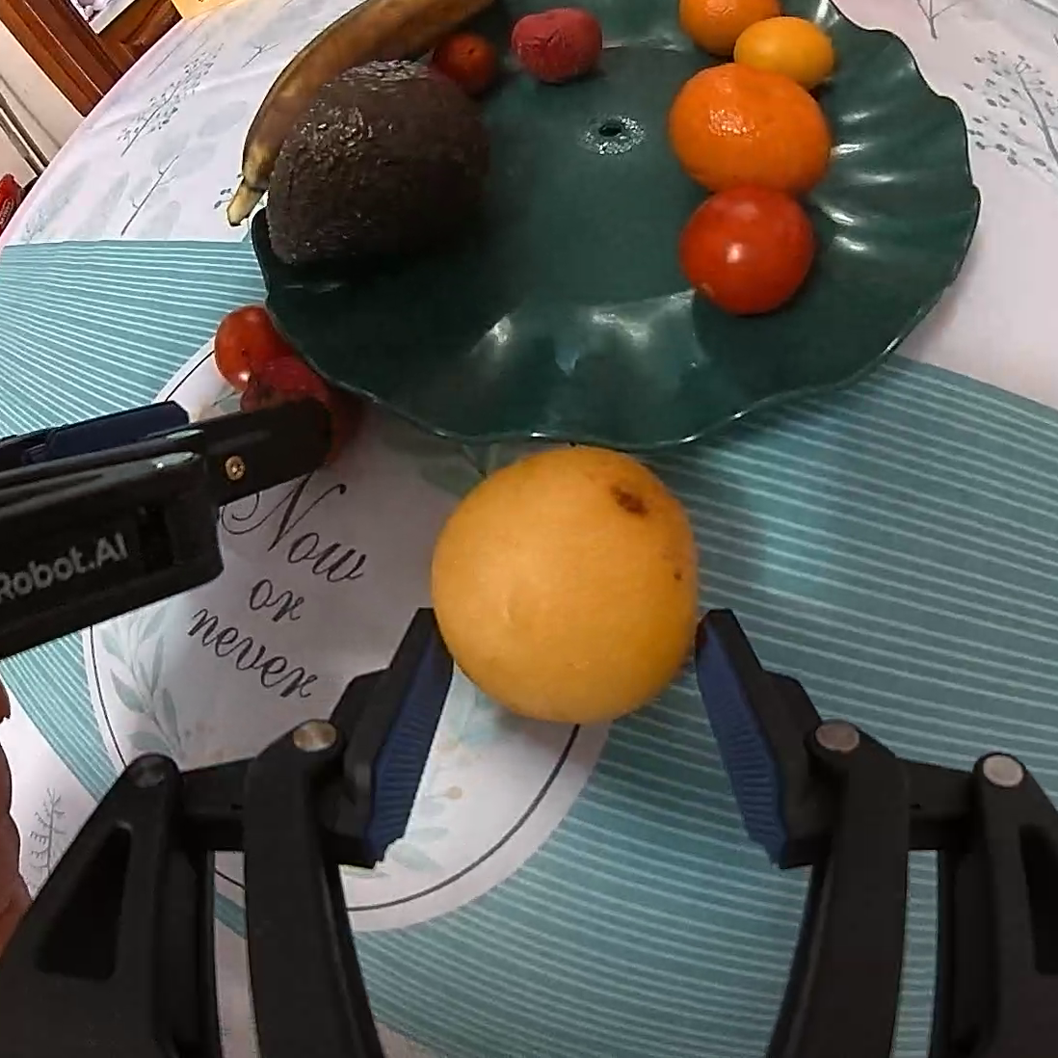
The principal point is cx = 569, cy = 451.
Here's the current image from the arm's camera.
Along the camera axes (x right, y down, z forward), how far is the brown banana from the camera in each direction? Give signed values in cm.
(-5.5, -16.2, 15.8)
